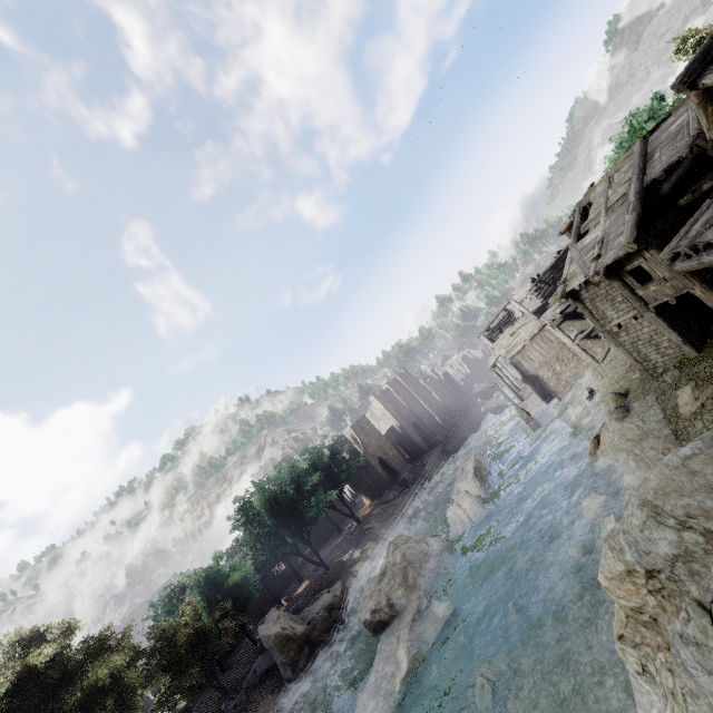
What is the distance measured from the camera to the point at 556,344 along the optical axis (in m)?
33.1

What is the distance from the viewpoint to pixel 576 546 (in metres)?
14.9

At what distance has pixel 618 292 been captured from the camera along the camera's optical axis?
17547 mm

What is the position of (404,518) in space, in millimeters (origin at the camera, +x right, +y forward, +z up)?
(5161, 37969, -17264)

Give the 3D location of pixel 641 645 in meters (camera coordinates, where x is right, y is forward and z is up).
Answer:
(6.63, 8.30, -6.73)

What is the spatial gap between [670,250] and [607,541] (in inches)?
380

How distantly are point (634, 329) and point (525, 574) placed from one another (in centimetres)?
1330

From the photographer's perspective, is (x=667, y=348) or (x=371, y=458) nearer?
(x=667, y=348)

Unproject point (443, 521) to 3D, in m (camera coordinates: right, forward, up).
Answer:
(7.02, 28.62, -13.28)

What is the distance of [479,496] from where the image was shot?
1135 inches

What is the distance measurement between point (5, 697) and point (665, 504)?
28.2 m

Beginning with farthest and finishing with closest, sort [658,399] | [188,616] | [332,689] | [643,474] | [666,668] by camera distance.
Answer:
[188,616] > [332,689] > [658,399] > [643,474] > [666,668]

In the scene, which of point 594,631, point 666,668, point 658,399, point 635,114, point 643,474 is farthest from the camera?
point 635,114

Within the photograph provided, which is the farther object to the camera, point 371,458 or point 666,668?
point 371,458

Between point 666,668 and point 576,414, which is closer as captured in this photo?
point 666,668

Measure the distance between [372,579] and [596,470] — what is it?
1479 cm

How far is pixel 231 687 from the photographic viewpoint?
2755cm

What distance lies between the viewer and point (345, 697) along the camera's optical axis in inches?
756

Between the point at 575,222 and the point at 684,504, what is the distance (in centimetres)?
1806

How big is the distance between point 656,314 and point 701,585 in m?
13.8

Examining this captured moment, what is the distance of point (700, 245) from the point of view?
9.70 m

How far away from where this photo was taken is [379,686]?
1617cm

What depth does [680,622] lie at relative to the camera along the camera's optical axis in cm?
714
